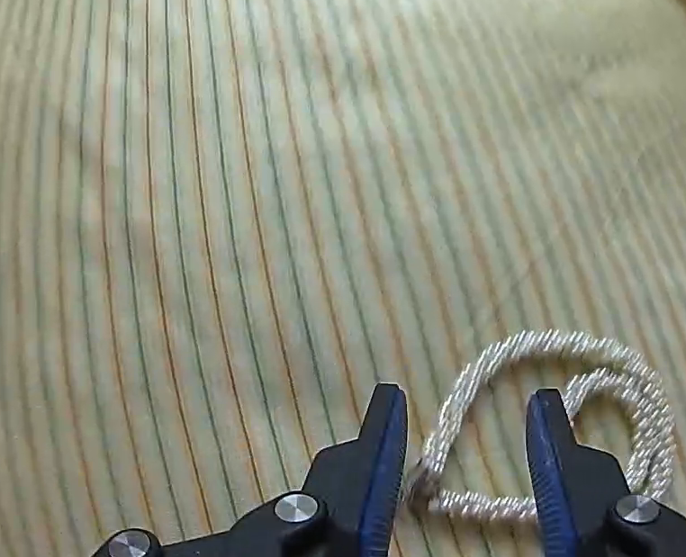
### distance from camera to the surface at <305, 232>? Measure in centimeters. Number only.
19.4

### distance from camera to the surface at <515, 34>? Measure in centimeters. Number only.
23.5

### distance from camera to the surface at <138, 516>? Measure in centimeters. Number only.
15.8

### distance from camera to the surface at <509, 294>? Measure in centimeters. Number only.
19.3

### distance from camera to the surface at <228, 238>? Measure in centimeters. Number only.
19.0

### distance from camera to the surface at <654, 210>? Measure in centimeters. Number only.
21.2

